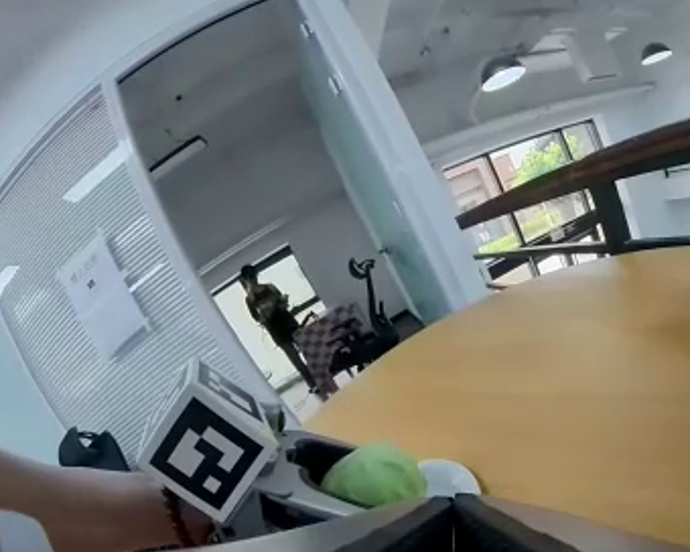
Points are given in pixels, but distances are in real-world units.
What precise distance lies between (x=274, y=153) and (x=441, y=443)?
14.376 ft

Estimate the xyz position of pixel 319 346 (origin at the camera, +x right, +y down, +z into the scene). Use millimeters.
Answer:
(-247, 630, 2860)

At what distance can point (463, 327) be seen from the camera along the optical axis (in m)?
0.635

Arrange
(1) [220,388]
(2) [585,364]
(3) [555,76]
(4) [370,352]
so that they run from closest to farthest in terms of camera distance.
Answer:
(1) [220,388]
(2) [585,364]
(4) [370,352]
(3) [555,76]

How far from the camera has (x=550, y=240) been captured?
4556 millimetres

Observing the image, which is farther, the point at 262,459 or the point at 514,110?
the point at 514,110

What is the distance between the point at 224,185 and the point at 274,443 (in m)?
4.472

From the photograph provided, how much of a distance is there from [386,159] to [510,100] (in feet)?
14.141

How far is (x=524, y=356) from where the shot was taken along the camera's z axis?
1.233ft

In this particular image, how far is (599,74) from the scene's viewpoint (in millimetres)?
2628

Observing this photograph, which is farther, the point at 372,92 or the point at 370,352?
the point at 370,352

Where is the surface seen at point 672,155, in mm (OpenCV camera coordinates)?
(526, -254, 328)

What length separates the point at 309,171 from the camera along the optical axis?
4.238 m

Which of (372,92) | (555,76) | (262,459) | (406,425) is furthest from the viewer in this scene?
(555,76)

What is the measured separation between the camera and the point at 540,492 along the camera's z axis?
16.8 cm

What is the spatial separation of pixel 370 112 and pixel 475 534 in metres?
1.435

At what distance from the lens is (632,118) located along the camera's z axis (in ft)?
13.702

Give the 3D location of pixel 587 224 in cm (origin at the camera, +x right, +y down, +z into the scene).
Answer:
(429.9, -119.0, 450.8)

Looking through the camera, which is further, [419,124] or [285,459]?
[419,124]

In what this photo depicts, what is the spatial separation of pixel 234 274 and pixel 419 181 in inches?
140.52

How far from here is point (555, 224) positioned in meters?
4.589

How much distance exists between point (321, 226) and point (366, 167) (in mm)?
2802

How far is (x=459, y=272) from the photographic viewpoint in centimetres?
126.3
